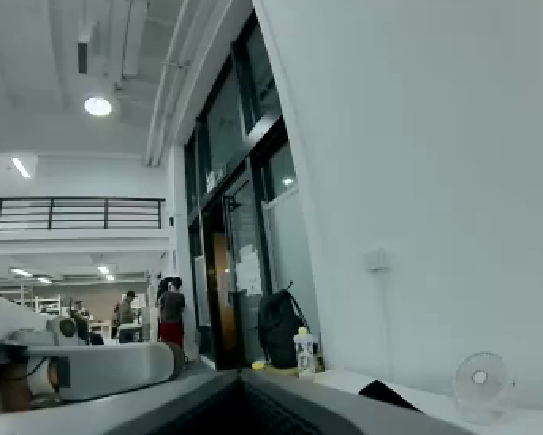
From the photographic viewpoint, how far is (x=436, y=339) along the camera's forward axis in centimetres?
72.0

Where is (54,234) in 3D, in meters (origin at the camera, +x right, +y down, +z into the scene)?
(-4.344, 0.197, 3.691)

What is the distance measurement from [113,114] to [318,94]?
5.006 m

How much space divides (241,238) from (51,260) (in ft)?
14.453

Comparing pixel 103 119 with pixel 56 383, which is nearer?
pixel 56 383

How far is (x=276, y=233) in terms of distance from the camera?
233.3 cm

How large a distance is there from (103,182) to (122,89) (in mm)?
2037

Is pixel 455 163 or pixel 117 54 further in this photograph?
pixel 117 54

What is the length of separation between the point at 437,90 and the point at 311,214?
33.07 inches

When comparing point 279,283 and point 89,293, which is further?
point 89,293

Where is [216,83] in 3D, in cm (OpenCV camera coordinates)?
(-90.9, -237.5, 392.1)

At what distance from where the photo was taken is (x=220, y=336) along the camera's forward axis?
3.288 meters

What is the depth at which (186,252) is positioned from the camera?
4.367 metres

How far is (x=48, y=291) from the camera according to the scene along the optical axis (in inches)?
151.36

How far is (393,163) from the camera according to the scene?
3.181ft

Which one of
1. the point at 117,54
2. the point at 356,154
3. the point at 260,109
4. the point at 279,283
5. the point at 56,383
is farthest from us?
the point at 117,54

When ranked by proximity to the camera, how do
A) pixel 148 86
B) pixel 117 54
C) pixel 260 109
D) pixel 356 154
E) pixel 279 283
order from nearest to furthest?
pixel 356 154 → pixel 279 283 → pixel 260 109 → pixel 117 54 → pixel 148 86

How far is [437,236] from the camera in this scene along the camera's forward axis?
2.594ft

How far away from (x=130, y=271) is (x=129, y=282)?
0.271 m

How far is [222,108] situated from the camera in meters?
3.754

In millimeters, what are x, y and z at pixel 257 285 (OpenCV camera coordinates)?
(-148, 729, 2483)

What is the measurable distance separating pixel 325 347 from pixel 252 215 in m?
1.727

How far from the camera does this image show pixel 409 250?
2.874 ft
